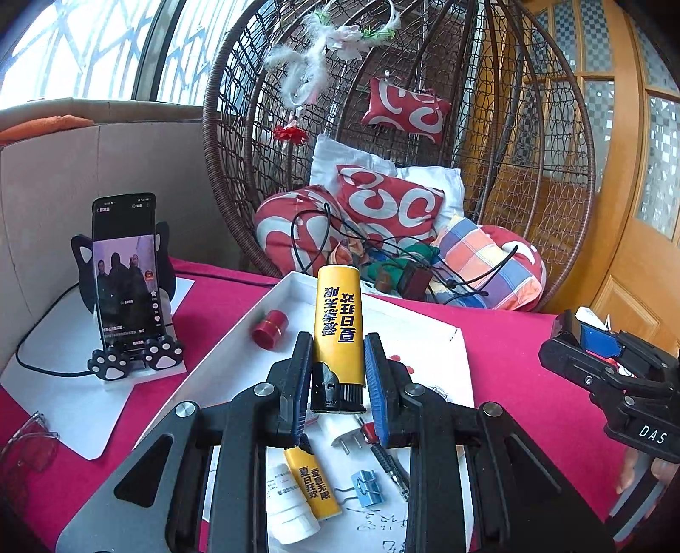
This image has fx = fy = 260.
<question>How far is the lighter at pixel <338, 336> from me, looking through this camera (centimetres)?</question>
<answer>Depth: 11.8 centimetres.</answer>
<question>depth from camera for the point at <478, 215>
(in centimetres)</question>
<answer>Around 83.1 centimetres.</answer>
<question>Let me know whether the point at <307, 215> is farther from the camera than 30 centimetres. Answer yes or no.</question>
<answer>yes</answer>
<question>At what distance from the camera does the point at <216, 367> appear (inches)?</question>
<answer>8.6 inches, roughly.</answer>
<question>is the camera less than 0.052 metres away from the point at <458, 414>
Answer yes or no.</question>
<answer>no</answer>
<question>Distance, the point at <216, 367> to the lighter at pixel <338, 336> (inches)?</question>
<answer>Around 6.4 inches, point to point.</answer>
